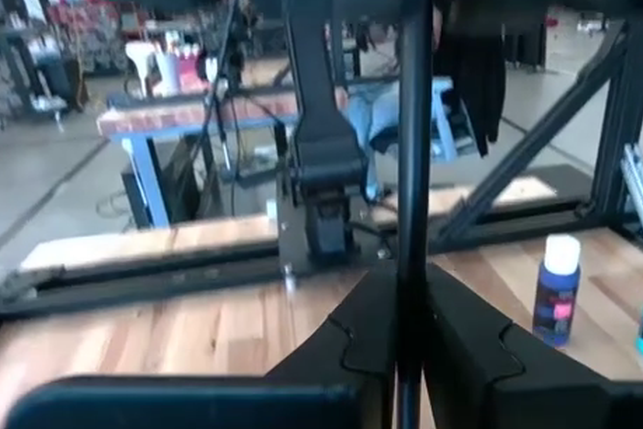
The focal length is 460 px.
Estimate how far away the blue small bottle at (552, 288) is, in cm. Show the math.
True size ≈ 3.1 cm
Opposite edges: (537, 286), (575, 292)
Apparent size = √((575 - 537)² + (292 - 286)²) = 38 px
Depth = focal length · true size / apparent size = 460 · 3.1 / 38 = 37.5 cm
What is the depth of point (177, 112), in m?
1.40
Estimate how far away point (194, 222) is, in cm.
199.7
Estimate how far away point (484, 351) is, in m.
0.07
